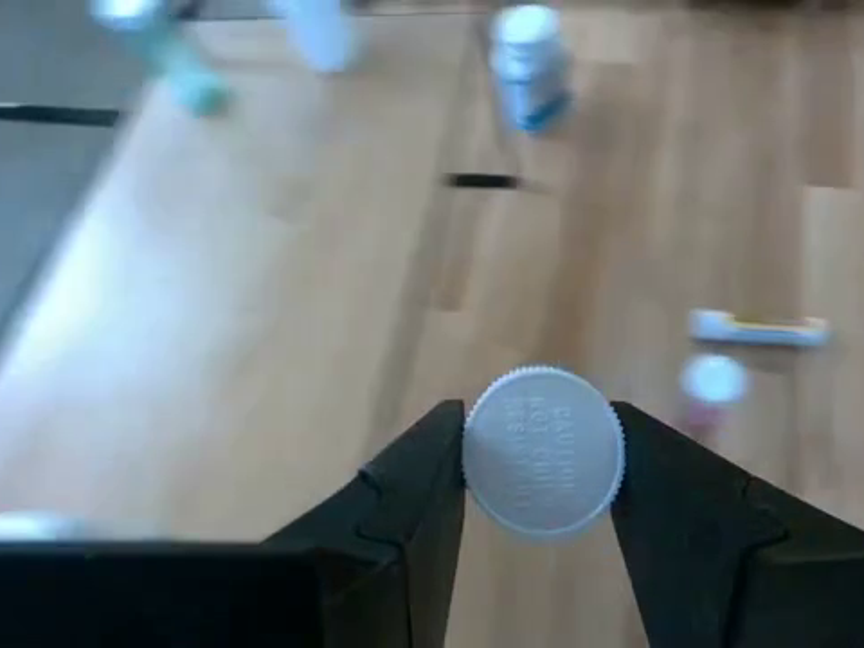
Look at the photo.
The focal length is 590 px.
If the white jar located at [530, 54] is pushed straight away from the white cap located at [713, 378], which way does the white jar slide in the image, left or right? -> Left
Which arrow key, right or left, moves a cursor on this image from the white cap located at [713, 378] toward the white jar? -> Left
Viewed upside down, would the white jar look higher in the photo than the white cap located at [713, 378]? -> No
